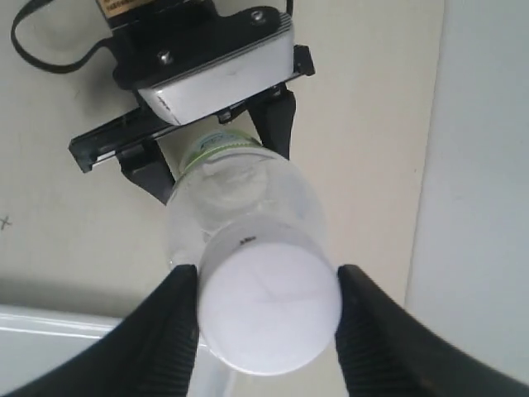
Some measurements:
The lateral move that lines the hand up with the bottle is 4 mm right.
